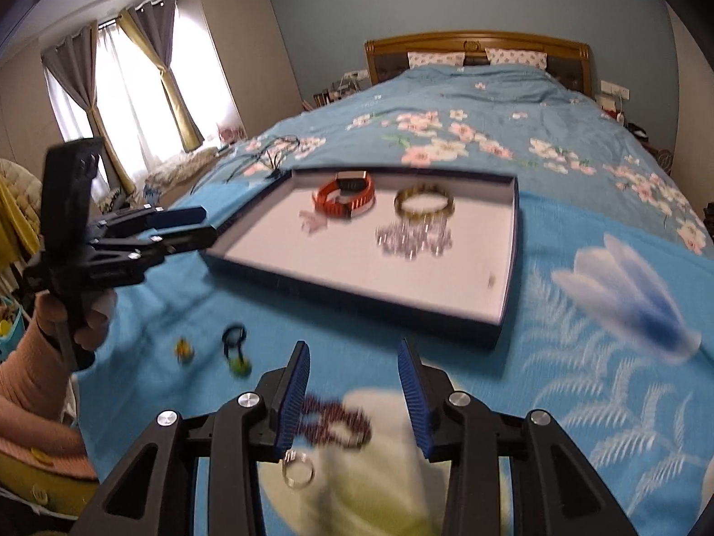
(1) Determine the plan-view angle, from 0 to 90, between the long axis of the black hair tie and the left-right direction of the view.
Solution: 62 degrees.
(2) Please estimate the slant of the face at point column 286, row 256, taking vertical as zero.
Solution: 89 degrees.
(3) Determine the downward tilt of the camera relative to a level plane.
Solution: 41 degrees.
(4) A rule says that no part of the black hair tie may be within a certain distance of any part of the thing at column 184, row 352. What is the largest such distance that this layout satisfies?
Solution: 29 mm.
